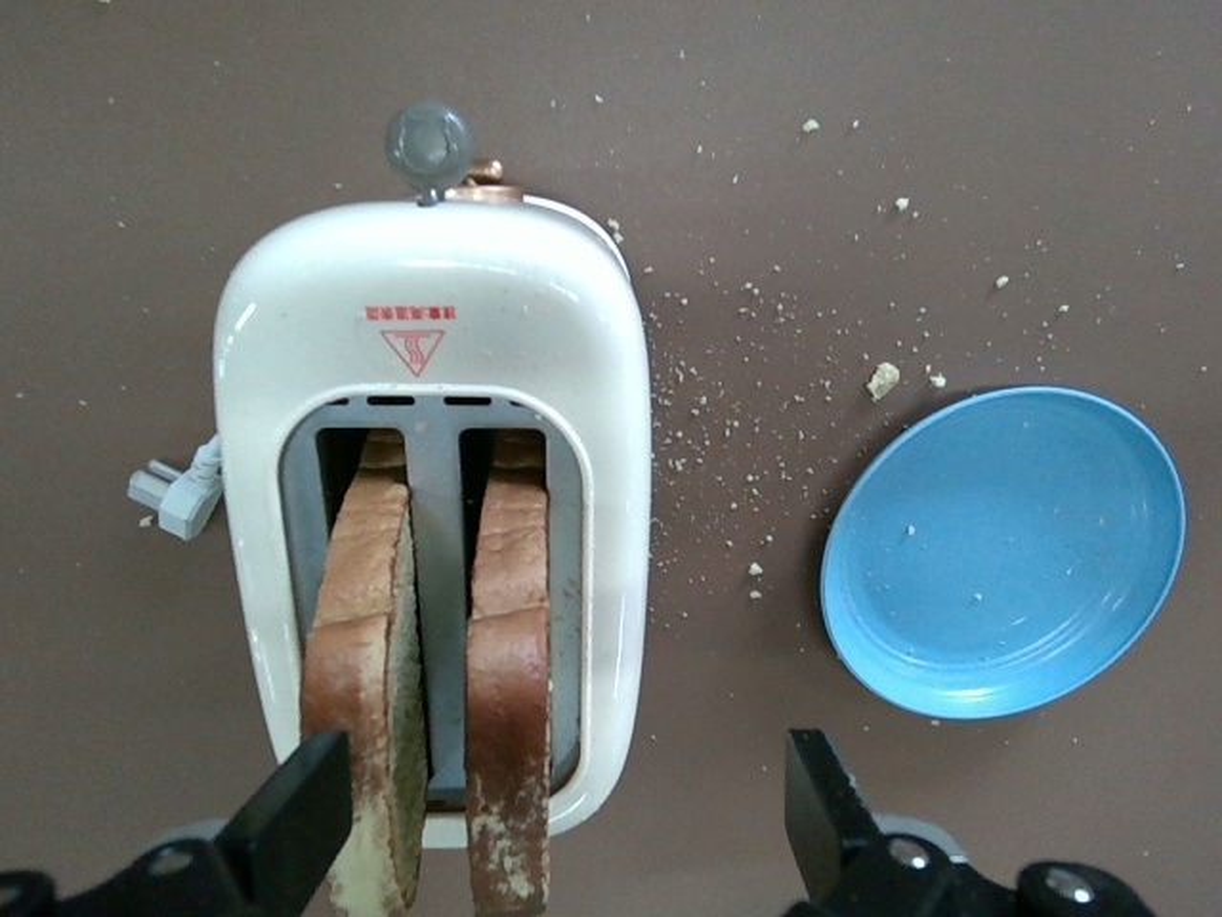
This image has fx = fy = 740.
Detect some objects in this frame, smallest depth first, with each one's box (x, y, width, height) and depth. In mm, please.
1. bread slice: [466, 432, 84, 485]; 168 mm
2. bread slice: [302, 434, 126, 483]; 169 mm
3. white toaster: [214, 139, 437, 707]; 199 mm
4. bread crumb: [865, 361, 34, 40]; 378 mm
5. blue plate: [821, 388, 365, 330]; 414 mm

